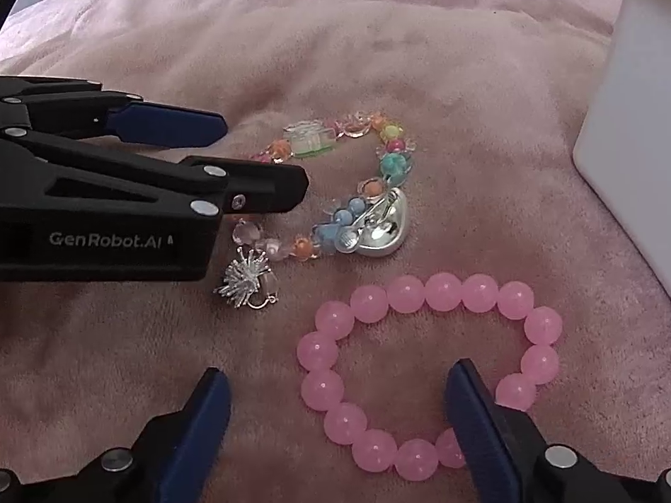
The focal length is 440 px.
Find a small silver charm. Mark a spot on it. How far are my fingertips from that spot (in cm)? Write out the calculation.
Where the fingertips would meet: at (343, 380), depth ≈ 12.9 cm
Small silver charm: at (247, 284), depth ≈ 13.8 cm
Ahead = object depth - fingertip depth = 13.8 - 12.9 = 0.9 cm
Right of the fingertips ≈ -3.1 cm
Down from the fingertips ≈ -2.9 cm
Straight-line distance = √(ahead² + right² + down²) = √(0.9² + (-3.1)² + (-2.9)²) = 4.3 cm
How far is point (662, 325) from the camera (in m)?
0.122
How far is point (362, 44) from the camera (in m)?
0.227
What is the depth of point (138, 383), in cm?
11.8
